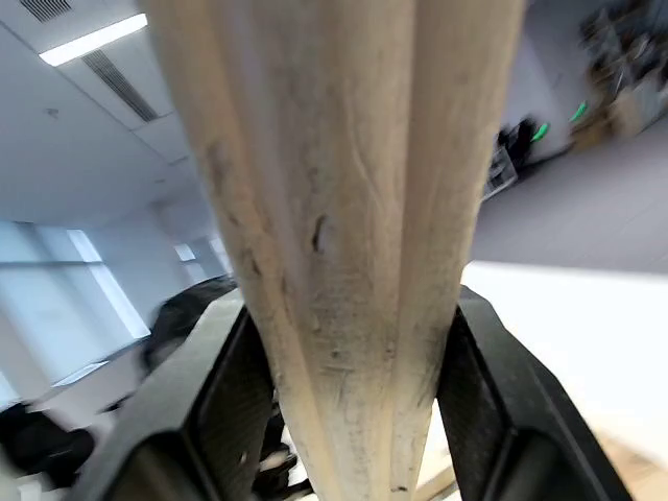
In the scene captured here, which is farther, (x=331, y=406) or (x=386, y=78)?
(x=331, y=406)

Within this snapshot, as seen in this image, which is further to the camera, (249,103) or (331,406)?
(331,406)

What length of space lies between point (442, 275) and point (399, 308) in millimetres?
10

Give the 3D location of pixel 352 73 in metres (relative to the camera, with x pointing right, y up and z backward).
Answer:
(0.001, 0.025, -0.041)

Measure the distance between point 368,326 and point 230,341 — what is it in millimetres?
28

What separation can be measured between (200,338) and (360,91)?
53mm

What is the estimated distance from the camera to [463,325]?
0.219 ft

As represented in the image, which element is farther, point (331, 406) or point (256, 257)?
point (331, 406)

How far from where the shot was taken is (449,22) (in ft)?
0.13

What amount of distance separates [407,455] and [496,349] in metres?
0.05

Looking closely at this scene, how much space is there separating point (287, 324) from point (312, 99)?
41 mm

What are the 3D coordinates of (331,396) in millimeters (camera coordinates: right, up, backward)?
(-2, -30, -75)

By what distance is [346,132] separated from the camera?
0.04m

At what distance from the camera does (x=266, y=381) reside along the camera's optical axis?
0.252ft

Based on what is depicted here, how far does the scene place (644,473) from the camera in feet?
0.80

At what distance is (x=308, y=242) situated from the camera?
0.05m

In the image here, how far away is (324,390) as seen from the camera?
0.242 ft

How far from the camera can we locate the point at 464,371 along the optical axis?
0.06 meters

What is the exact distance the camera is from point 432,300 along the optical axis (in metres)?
0.06

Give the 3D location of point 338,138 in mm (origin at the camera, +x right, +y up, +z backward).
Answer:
(0, 19, -46)
